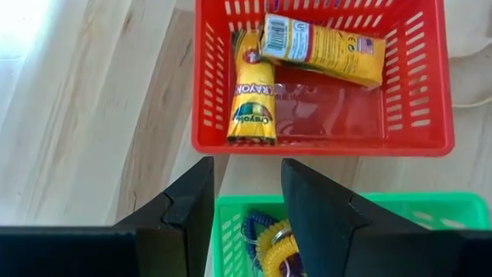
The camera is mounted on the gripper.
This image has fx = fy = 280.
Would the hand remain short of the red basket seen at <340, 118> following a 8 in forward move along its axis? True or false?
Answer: False
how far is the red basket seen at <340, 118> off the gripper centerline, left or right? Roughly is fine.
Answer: My estimate is 8 cm right.
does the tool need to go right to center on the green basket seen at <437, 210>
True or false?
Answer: True
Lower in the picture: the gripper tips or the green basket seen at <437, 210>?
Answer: The green basket seen at <437, 210> is lower in the picture.
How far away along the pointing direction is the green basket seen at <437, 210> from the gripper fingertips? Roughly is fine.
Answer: Around 5 cm forward.
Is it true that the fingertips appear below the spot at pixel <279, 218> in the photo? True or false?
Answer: False.
